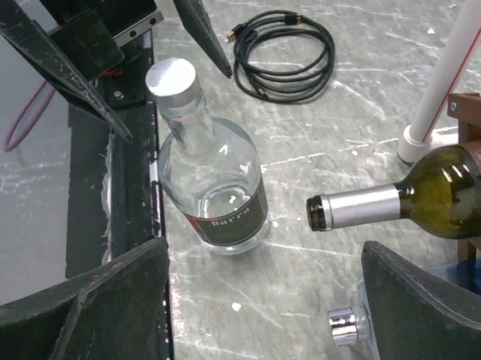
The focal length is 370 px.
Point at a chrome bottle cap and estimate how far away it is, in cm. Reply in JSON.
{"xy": [170, 80], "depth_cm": 23.6}
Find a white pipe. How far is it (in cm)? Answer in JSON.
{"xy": [448, 67], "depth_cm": 32.9}
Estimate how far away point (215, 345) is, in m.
0.394
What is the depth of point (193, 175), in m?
0.308
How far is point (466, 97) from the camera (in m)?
0.302
